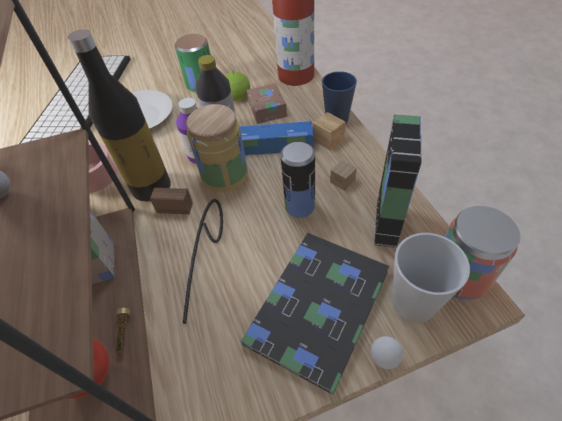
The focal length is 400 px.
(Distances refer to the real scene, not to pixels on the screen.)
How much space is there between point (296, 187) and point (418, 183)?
105.1 centimetres

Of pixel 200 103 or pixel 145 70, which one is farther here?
pixel 145 70

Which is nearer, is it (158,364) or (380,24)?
(158,364)

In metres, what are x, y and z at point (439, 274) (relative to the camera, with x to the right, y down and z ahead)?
(0.220, 0.090, 0.554)

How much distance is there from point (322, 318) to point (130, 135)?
1.331ft

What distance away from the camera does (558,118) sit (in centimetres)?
172.3

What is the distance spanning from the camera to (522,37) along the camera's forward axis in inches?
84.38

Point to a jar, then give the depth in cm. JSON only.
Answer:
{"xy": [217, 147], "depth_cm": 65.3}

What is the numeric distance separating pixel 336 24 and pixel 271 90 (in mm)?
1737

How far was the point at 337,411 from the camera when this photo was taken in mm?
1063

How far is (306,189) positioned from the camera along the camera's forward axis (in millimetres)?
634

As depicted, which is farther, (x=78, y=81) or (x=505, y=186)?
(x=505, y=186)

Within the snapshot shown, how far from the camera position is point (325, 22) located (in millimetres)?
2383

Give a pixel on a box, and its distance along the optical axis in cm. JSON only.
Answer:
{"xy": [266, 103], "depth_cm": 84.4}

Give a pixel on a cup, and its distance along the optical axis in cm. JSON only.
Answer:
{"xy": [428, 273], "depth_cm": 56.9}

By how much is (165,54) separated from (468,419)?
1246 millimetres

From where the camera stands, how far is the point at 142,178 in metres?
0.695

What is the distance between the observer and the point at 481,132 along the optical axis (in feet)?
5.588

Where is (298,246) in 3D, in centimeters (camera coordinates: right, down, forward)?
(2.8, 6.0, 65.7)

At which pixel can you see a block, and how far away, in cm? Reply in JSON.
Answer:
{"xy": [328, 131], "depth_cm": 76.0}

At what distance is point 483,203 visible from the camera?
4.810ft
